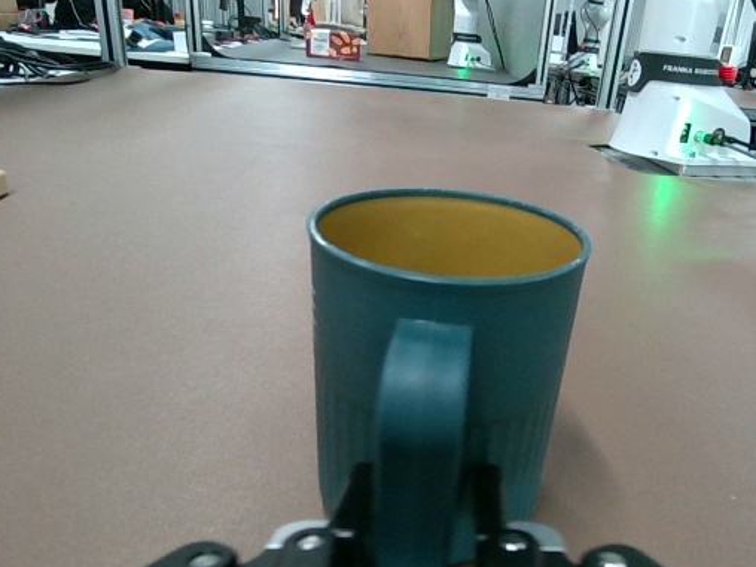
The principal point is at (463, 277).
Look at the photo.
What is the camera-relative position of the cup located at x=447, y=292, in centimetres, with the axes x right, y down, z forward? Answer: (-0.4, 0.3, 13.2)
Give the handle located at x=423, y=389's coordinates in the camera frame, in centimetres, with axes x right, y down, z forward. Answer: (-0.8, 2.3, 11.7)
